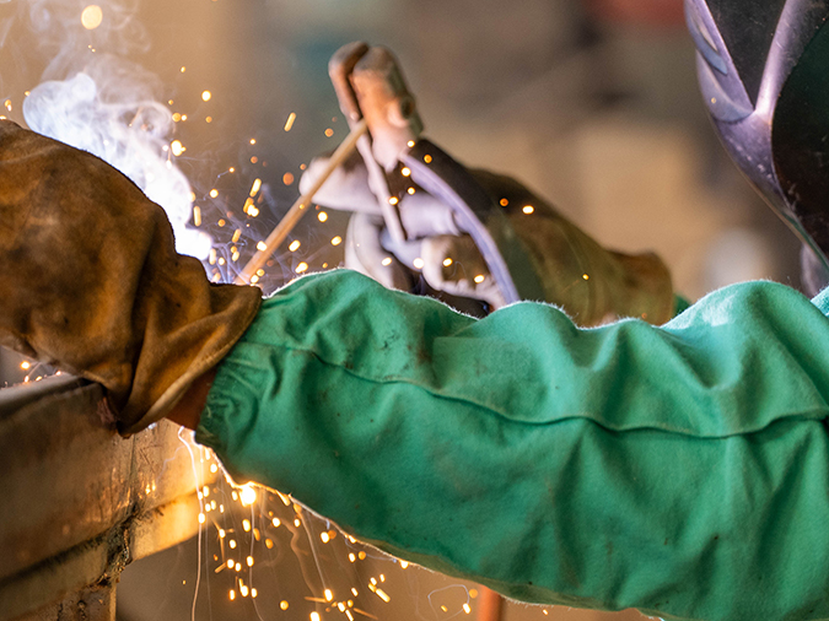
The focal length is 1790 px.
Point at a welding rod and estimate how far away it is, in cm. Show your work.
Location: (300, 206)
Opposite edges: (241, 284), (365, 122)
Span in the image = √((365 - 241)² + (284 - 122)²) = 204 px
Real span ≈ 12.8 cm
Distance = focal length · real span / span in the image = 1790 · 12.8 / 204 = 112.3 cm
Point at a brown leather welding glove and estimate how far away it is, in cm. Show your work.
Location: (466, 268)
Opposite edges: (302, 188), (672, 296)
Span in the image = √((672 - 302)² + (296 - 188)²) = 385 px
Real span ≈ 25.7 cm
Distance = focal length · real span / span in the image = 1790 · 25.7 / 385 = 119.5 cm
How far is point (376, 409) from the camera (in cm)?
77.4
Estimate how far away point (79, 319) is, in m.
0.76
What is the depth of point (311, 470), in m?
0.77
